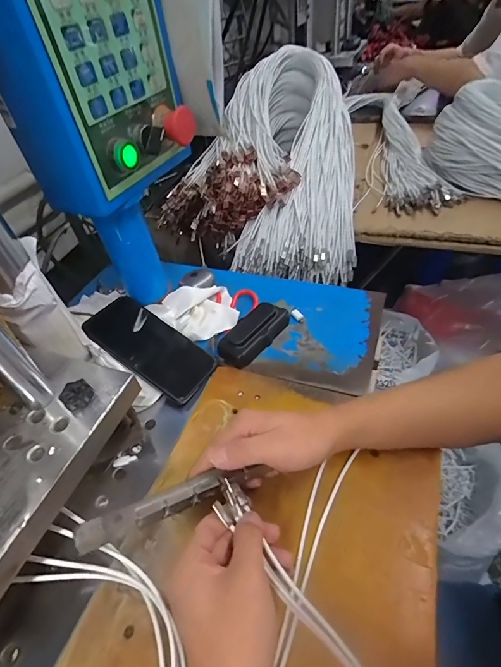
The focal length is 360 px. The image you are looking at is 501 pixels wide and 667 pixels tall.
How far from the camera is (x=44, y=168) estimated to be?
0.354m

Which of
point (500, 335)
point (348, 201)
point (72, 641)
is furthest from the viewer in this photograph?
point (500, 335)

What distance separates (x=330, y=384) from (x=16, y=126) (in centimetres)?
41.0

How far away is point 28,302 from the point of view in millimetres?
323

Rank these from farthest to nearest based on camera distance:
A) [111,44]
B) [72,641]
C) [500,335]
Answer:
[500,335] → [111,44] → [72,641]

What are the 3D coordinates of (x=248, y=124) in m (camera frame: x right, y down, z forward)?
(-0.003, -0.438, 0.749)

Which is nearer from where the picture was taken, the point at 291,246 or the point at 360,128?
the point at 291,246

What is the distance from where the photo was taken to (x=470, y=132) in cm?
70.3

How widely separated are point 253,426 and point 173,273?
0.374 metres

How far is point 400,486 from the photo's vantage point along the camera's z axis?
33.9 cm

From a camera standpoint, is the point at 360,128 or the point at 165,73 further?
the point at 360,128

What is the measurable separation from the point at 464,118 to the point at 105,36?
715 mm

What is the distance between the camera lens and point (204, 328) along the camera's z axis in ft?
1.605

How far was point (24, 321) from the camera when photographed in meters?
0.333

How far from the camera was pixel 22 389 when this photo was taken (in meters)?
0.281

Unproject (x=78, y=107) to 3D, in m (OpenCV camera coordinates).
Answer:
(-0.151, -0.199, 0.315)

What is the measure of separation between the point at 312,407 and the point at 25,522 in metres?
0.276

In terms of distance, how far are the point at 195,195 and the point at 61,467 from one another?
58.1 centimetres

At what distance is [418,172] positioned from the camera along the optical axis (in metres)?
0.756

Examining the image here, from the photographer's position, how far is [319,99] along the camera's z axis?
2.409 ft

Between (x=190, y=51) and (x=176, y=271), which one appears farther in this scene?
(x=176, y=271)

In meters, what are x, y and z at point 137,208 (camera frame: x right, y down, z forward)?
(-0.138, -0.152, 0.437)

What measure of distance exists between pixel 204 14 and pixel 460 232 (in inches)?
20.32
